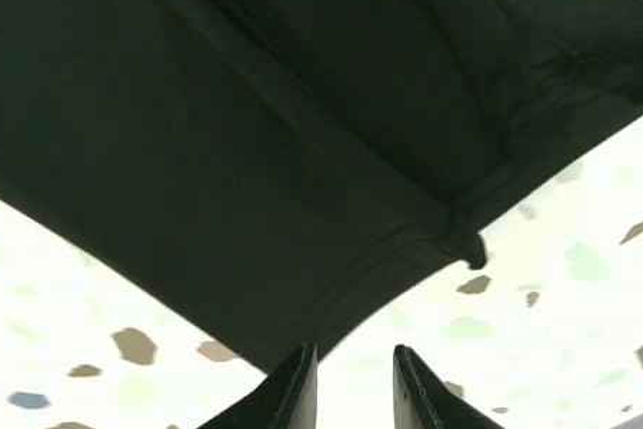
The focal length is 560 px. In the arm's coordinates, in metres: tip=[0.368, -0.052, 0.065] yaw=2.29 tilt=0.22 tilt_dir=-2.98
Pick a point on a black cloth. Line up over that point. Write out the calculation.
Black cloth: at (282, 126)
Going straight down, the gripper lands at: (335, 235)
Offset right in the picture ≈ -0.015 m
Offset up in the picture ≈ 0.041 m
Picture right, in the arm's axes = (cos(yaw), sin(yaw)) = (cos(2.29), sin(2.29)) = (-0.659, 0.752)
Picture up, in the arm's axes = (-sin(yaw), cos(yaw)) = (-0.752, -0.659)
Move = offset right × picture right + offset up × picture up = -0.015 × (-0.659, 0.752) + 0.041 × (-0.752, -0.659) = (-0.021, -0.038) m
New position = tip + move = (0.368, -0.052) + (-0.021, -0.038) = (0.347, -0.090) m
Length of the move = √((-0.021)² + (-0.038)²) = 0.043 m
Lined up to begin with (within 0.02 m)? 0.043 ≥ 0.02, so no
